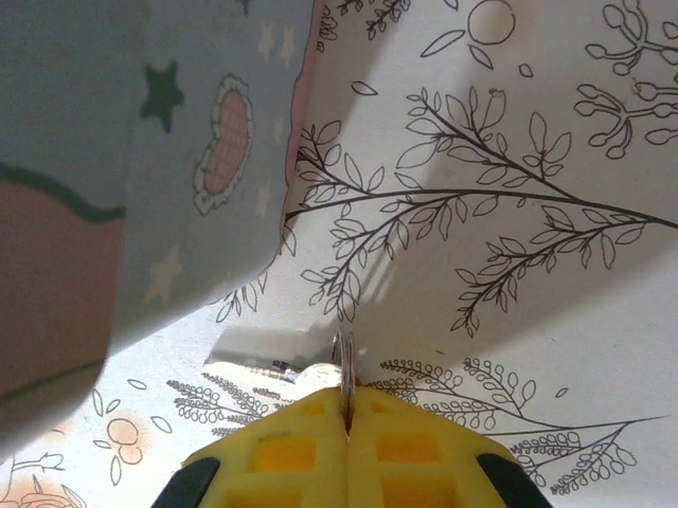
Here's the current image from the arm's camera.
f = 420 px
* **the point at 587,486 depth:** 9.1 centimetres
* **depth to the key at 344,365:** 9.4 centimetres
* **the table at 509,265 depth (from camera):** 8.7 centimetres
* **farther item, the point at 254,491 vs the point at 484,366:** The point at 484,366
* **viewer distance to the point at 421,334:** 9.2 centimetres
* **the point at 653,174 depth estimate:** 8.1 centimetres
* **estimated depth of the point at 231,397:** 10.2 centimetres
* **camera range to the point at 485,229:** 8.7 centimetres
